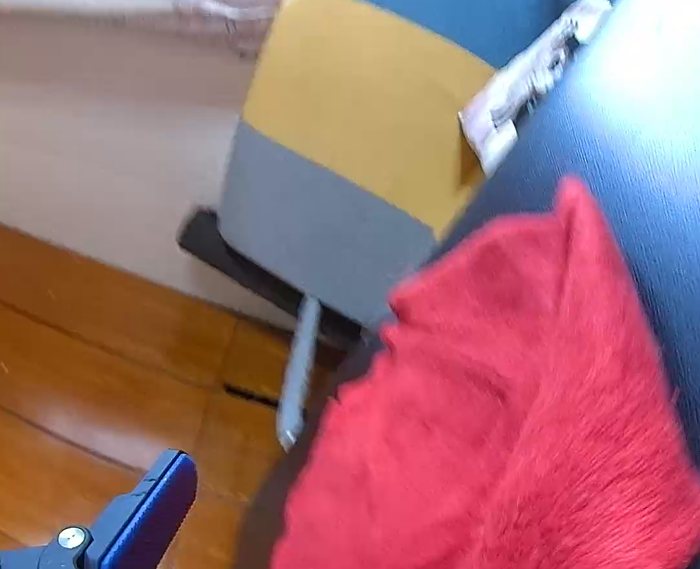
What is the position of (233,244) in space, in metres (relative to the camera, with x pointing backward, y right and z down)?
(-1.097, -0.328, -0.119)

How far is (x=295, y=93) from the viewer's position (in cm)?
78.8

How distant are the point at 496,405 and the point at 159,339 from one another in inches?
55.16

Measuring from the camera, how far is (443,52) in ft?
2.14

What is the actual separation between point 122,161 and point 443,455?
1.38m

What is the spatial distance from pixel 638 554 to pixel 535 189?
0.622ft

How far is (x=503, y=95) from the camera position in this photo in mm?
606

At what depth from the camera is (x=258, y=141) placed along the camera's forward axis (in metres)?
0.88

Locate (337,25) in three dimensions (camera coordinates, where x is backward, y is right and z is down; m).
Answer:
(-0.677, -0.029, -0.521)

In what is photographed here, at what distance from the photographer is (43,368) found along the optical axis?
102.9 centimetres

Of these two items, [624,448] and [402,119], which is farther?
[402,119]

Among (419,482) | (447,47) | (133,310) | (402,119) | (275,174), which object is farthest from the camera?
(133,310)

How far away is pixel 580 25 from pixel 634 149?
1.599 ft

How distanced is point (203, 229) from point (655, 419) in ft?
4.15

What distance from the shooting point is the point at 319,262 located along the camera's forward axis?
1031mm

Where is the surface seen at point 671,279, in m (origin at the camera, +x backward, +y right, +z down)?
(-0.101, 0.106, -0.006)

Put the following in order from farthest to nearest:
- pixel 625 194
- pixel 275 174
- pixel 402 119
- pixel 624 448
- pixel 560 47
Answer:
pixel 275 174 > pixel 402 119 > pixel 560 47 > pixel 625 194 > pixel 624 448

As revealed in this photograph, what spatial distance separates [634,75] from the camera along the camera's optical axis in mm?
141

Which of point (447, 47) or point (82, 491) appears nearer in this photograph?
point (447, 47)

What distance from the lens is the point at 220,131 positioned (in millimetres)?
1110

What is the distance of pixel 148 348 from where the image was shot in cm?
128.9

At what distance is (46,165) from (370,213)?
126.2cm

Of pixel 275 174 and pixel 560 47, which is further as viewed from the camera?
pixel 275 174
